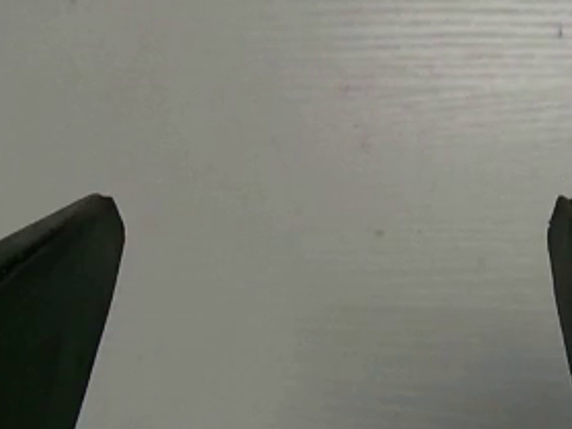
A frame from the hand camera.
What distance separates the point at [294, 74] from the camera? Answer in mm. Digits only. 293
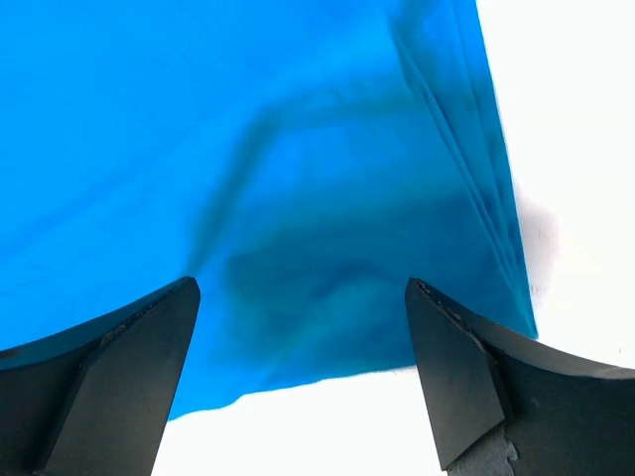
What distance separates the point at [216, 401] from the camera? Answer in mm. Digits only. 228
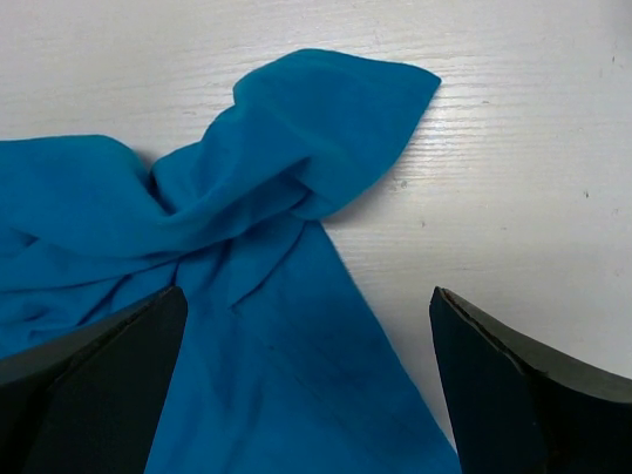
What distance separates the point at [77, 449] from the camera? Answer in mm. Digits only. 87
